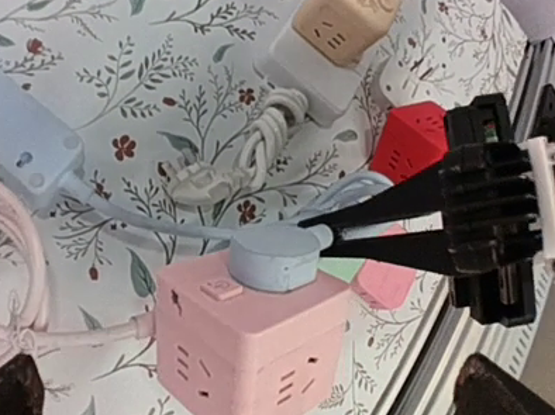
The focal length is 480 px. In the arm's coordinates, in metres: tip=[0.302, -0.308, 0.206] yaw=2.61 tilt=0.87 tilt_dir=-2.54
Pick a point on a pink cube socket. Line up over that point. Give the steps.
Pink cube socket: at (247, 355)
Going straight down, the gripper lands at: (97, 329)
Gap right in the image: about 0.027 m
Gap up in the image: about 0.002 m
Image right, in the arm's axes = (cos(yaw), sin(yaw)) = (cos(2.61), sin(2.61)) = (-0.862, 0.507)
Image up, in the arm's axes = (-sin(yaw), cos(yaw)) = (-0.507, -0.862)
Move = gap right * image right + gap up * image up = 0.027 * (-0.862, 0.507) + 0.002 * (-0.507, -0.862) = (-0.024, 0.012) m
Goal = tip + move = (0.302, -0.308) + (-0.024, 0.012) = (0.278, -0.296) m
Distance to move = sqrt((-0.024)^2 + 0.012^2) = 0.027 m
Lined up already (within 0.02 m)? 0.027 >= 0.02, so no
